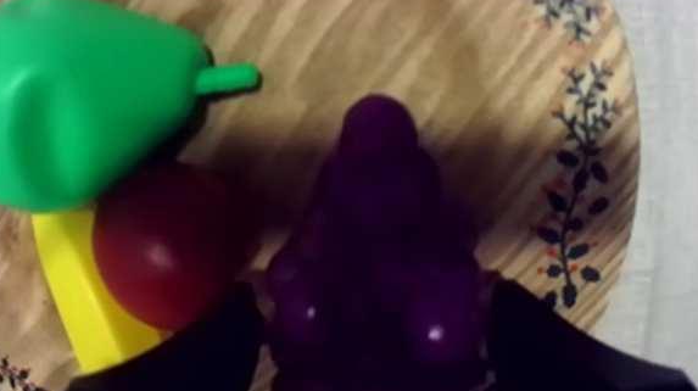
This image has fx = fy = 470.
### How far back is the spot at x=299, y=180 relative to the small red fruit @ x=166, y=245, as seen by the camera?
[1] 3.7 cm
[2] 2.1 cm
[1] 3.7 cm

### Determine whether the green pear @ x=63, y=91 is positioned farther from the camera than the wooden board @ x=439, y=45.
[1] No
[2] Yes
[1] No

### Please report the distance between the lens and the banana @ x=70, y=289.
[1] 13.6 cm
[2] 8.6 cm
[1] 13.6 cm

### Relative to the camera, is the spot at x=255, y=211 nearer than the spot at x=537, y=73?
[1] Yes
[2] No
[2] No

